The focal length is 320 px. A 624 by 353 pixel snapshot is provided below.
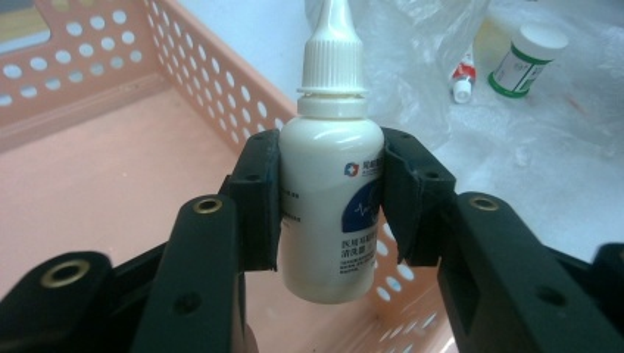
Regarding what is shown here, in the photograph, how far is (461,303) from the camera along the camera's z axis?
0.07m

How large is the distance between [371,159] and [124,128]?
0.699ft

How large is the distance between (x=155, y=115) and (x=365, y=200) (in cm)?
20.9

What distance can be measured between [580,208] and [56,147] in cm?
38.1

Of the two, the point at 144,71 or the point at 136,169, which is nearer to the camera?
the point at 136,169

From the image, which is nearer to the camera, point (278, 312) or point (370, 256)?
point (370, 256)

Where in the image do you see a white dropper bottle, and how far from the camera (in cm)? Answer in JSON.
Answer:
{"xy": [331, 191], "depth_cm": 9.6}

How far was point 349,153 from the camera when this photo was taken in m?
0.09

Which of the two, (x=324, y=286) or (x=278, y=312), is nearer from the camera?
(x=324, y=286)

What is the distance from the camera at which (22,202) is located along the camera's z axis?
19.6 centimetres

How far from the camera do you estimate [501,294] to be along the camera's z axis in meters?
0.05

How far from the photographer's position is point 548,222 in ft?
0.74

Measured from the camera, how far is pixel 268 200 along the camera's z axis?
8.0 cm

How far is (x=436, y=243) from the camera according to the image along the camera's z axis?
81mm

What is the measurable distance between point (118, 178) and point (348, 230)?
0.593 feet

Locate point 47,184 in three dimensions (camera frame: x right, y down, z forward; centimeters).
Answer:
(-17.1, 0.5, 20.5)

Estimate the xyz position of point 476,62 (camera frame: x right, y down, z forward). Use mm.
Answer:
(169, -119, 329)

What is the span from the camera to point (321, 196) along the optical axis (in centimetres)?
9.7
